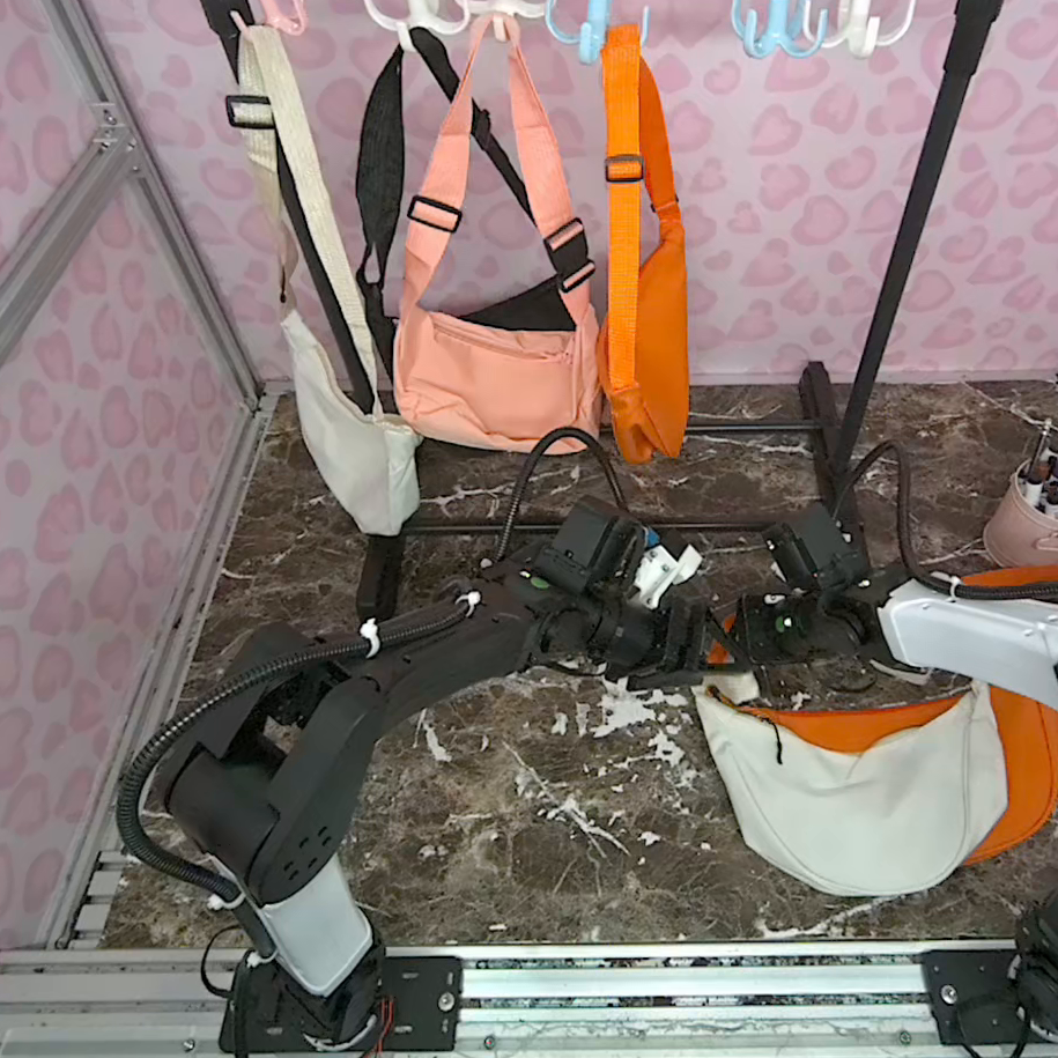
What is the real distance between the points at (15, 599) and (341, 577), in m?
0.322
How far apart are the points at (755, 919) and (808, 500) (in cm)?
49.4
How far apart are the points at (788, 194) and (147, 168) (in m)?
0.739
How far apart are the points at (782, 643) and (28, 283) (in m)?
0.767
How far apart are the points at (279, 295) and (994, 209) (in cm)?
84.1
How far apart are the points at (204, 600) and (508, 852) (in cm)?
48.6
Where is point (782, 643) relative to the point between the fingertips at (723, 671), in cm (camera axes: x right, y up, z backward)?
5.8, 2.5, -0.8
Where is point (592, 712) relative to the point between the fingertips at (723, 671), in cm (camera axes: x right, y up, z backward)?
-12.8, -6.7, -9.2
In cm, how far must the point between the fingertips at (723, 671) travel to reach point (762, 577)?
21.8
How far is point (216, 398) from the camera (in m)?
1.211
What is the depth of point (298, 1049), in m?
0.723
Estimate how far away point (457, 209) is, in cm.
76.5
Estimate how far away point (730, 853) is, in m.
0.832
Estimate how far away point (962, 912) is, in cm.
79.9
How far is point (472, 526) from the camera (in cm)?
109.2
